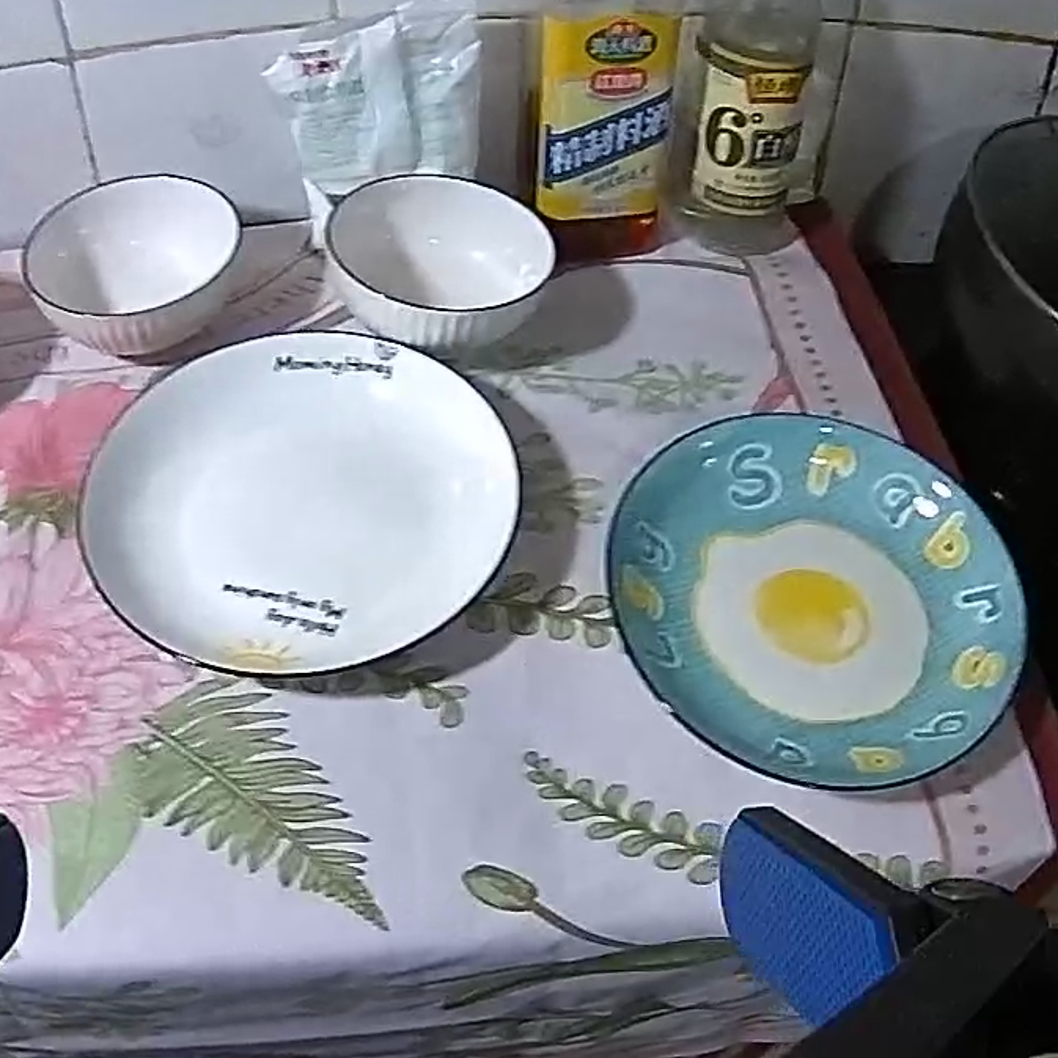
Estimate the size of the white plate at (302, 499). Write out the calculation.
True size ≈ 20.2 cm
Opposite edges: (82, 503), (517, 503)
Size in pixels = 517 − 82 = 435 px
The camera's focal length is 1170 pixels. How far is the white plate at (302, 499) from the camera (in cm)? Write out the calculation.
Distance from the camera = focal length × true size ÷ size in pixels = 1170 × 20.2 ÷ 435 = 54.3 cm
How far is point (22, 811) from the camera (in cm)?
47.9
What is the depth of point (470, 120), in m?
0.615
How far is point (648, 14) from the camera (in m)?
0.536
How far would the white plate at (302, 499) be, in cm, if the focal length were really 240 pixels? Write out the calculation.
Distance from the camera = focal length × true size ÷ size in pixels = 240 × 20.2 ÷ 435 = 11.1 cm
